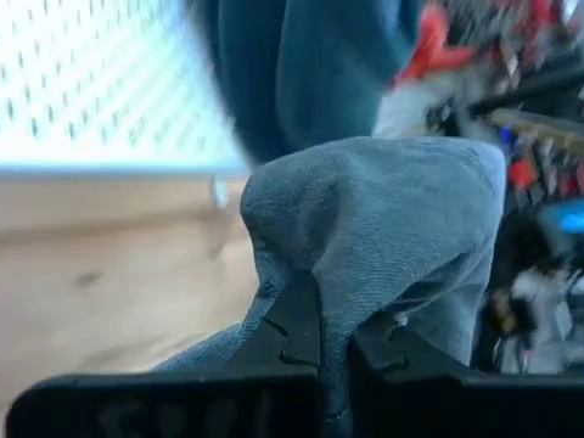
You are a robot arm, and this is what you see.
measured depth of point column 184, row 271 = 42 centimetres
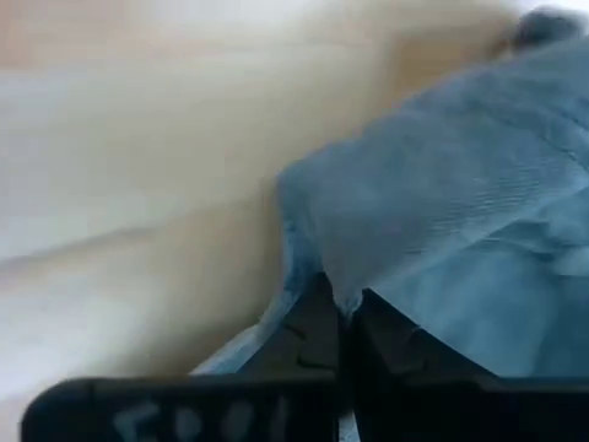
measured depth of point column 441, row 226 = 10 centimetres
